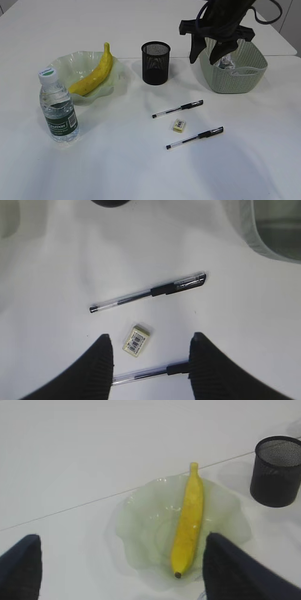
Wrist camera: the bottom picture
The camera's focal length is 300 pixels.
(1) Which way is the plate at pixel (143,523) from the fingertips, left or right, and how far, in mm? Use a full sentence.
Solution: The horizontal offset in the image from the tool tip to the plate at pixel (143,523) is 46 mm to the right.
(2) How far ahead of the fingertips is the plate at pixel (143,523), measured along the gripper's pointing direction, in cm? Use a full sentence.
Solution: The approach-axis offset between the TCP and the plate at pixel (143,523) is 39.2 cm.
